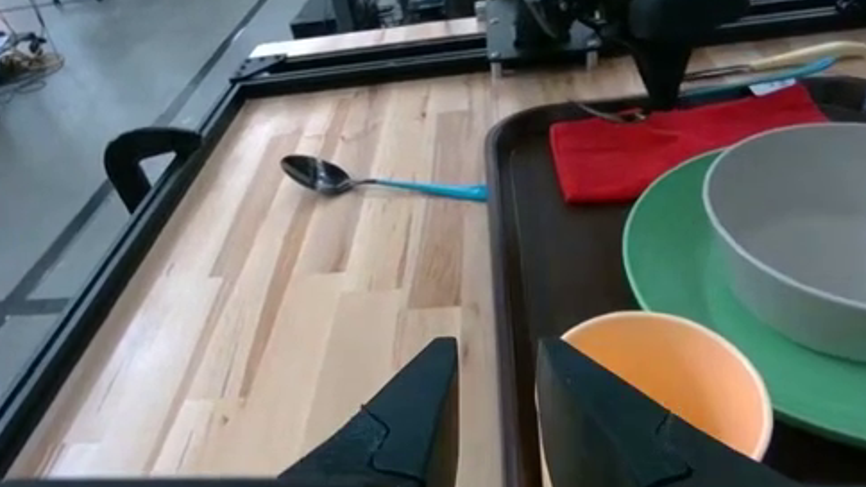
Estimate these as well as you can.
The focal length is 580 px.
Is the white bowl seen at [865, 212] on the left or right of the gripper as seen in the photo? Right.
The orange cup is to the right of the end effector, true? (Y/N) Y.
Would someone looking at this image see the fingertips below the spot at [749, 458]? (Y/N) N.
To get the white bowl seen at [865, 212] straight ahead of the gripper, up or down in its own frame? Down.
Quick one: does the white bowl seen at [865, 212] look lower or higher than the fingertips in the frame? Higher.
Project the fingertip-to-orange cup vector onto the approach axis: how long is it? 12.9 centimeters.
